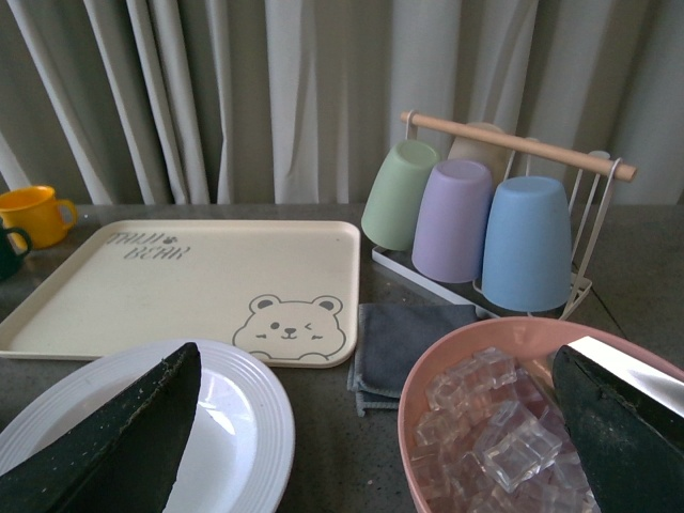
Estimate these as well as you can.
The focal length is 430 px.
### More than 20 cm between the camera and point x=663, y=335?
yes

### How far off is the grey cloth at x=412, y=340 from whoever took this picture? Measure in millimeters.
409 mm

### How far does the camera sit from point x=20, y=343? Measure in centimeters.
43.6 cm

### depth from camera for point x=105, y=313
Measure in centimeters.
47.4 cm

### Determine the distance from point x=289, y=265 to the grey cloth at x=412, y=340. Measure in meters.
0.203 m

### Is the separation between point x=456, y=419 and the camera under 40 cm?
yes

